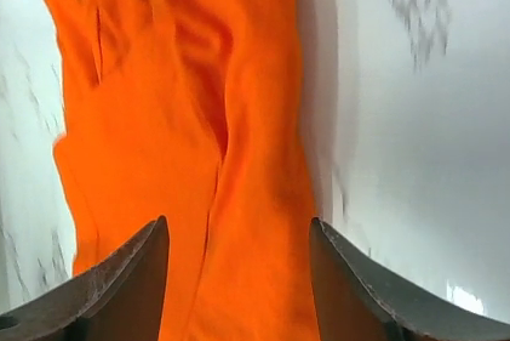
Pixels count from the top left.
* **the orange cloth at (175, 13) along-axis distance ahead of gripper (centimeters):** 10.6
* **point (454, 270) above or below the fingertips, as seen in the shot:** below
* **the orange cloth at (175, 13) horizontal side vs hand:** left
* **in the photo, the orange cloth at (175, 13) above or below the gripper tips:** above
